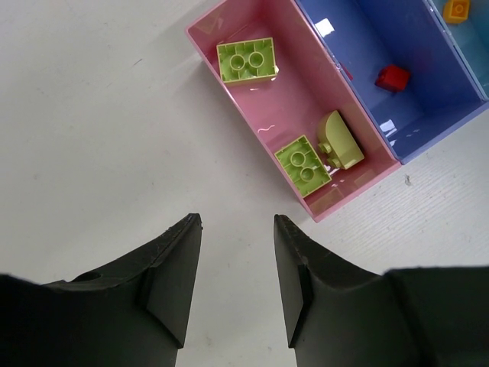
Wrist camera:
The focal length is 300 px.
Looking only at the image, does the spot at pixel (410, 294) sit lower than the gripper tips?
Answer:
Yes.
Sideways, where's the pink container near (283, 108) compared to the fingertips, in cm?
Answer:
Around 4.0 centimeters to the right.
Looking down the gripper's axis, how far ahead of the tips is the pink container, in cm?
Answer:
14.9 centimeters more.
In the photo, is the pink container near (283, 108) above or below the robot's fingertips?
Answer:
The pink container near (283, 108) appears above the robot's fingertips in the photo.
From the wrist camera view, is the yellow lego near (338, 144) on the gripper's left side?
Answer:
No
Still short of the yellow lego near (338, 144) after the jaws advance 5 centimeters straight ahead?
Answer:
Yes
